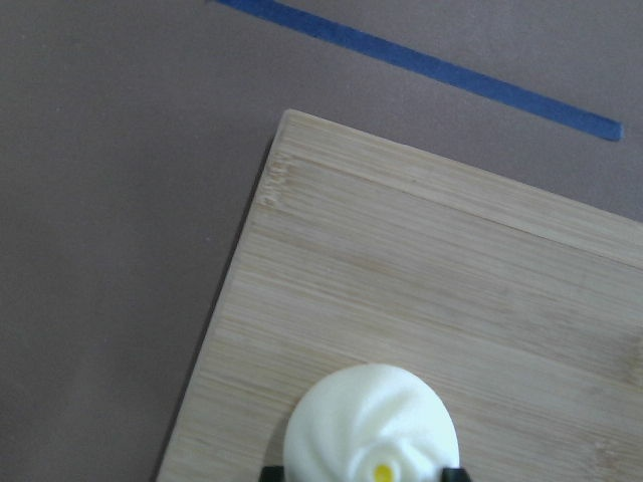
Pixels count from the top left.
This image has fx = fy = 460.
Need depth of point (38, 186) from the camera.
19.1 centimetres
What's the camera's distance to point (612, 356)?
18.5 centimetres
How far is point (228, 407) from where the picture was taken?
17.1 centimetres
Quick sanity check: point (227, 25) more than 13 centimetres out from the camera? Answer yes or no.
yes
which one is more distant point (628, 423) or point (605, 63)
point (605, 63)
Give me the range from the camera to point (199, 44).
20.4 centimetres
